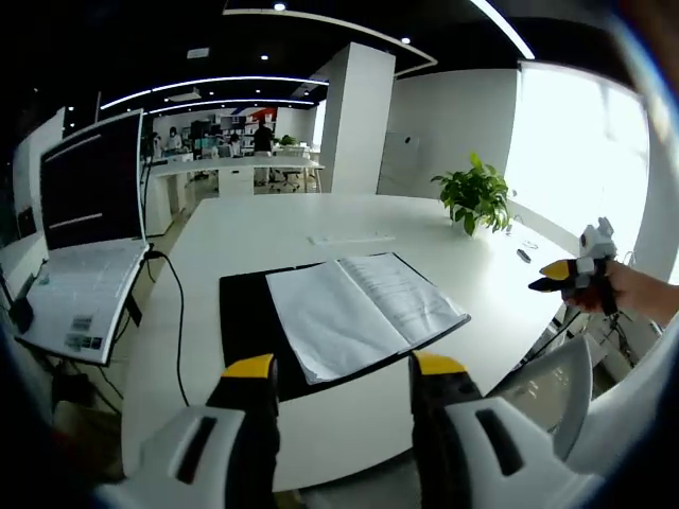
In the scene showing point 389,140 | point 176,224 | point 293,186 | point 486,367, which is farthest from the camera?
point 293,186

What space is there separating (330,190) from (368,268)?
2.67 metres

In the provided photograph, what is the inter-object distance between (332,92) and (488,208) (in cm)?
293.2

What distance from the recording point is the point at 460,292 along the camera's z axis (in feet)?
1.73

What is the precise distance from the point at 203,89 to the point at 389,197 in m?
6.51

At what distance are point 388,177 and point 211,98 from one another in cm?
568.9

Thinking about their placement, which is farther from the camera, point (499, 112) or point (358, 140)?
point (358, 140)

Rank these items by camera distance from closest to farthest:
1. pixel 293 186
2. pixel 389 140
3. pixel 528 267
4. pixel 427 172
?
1. pixel 528 267
2. pixel 427 172
3. pixel 389 140
4. pixel 293 186

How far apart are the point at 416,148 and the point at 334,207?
2.74 m

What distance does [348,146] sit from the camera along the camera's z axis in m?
2.80

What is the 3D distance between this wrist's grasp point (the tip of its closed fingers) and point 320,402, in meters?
0.21

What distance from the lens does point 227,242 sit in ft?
2.02

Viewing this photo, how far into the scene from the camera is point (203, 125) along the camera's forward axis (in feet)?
13.50

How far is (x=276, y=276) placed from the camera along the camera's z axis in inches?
19.64

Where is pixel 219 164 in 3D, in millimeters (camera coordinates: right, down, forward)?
(-1424, -1031, 2152)

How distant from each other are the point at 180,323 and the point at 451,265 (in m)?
0.73

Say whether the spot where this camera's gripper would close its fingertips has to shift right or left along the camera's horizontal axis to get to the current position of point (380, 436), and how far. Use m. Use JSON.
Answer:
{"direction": "right", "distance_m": 0.046}

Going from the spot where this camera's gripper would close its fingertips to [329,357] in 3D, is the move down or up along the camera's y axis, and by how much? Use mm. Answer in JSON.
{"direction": "down", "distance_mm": 105}

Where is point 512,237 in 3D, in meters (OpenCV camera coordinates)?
(1.053, -0.106, 1.085)

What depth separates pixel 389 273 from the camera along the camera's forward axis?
0.56 meters

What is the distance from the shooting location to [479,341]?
0.37m

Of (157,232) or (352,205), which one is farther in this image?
(157,232)

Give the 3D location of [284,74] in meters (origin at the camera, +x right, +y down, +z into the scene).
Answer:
(-1.394, -4.344, 3.986)

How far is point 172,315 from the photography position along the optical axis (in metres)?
0.34

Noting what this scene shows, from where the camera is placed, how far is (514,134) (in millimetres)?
1691

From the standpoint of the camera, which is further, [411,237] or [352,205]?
[352,205]

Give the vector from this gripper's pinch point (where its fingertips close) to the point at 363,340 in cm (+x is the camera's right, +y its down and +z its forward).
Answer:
(3.2, 9.0, 24.5)
